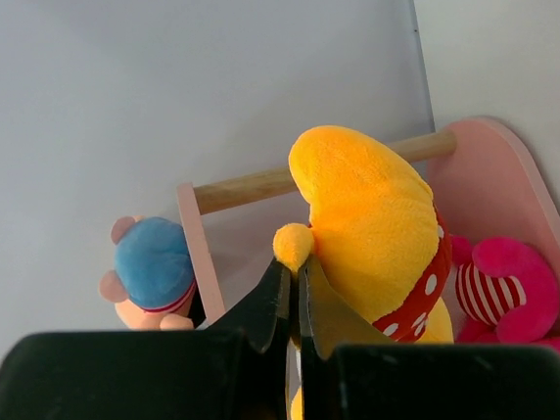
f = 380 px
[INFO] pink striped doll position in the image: <499, 289>
